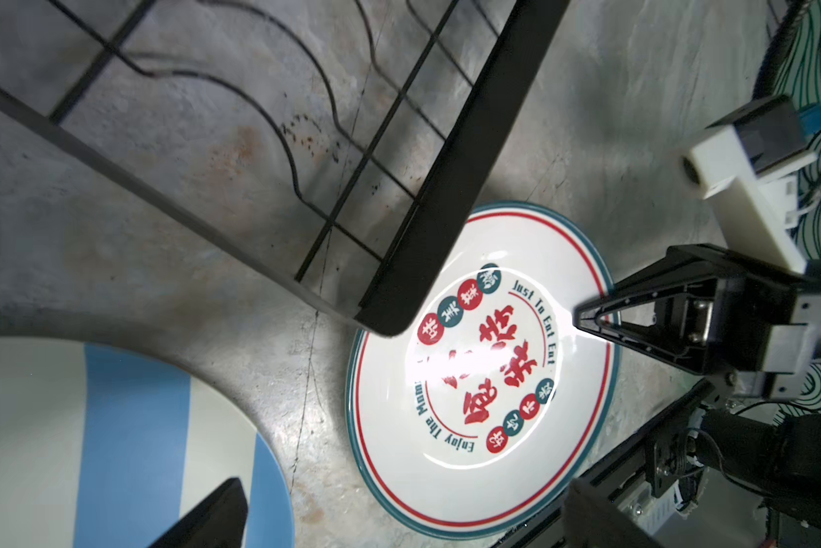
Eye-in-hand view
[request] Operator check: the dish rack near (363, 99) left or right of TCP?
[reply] The answer is left.
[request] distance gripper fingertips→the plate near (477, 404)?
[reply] Around 140 millimetres, I'd say.
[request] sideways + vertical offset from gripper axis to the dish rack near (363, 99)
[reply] The gripper should go 21 millimetres to the left and 97 millimetres up.
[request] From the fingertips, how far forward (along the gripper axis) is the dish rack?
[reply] About 128 millimetres along the axis.
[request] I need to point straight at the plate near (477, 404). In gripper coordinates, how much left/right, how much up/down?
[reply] To line the gripper up with the plate near (477, 404) in its own frame, it should move 50 millimetres to the right and 73 millimetres down.
